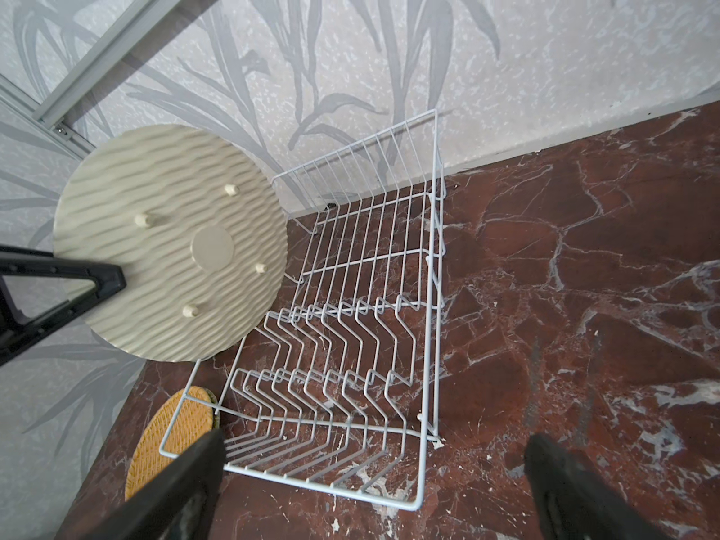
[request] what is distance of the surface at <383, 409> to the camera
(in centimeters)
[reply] 37.7
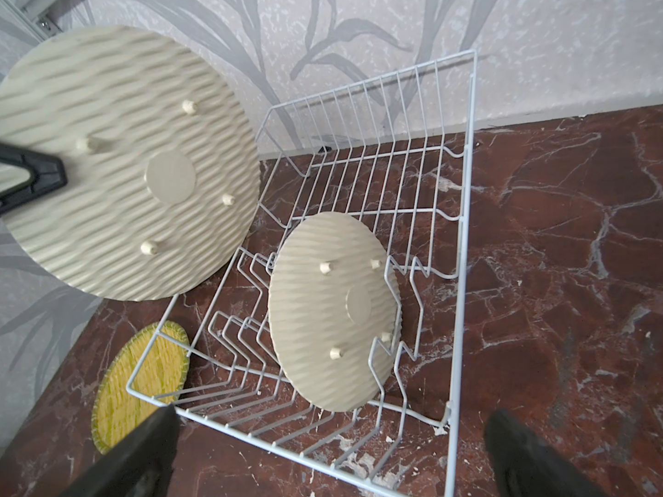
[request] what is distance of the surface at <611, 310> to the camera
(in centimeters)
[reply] 29.3
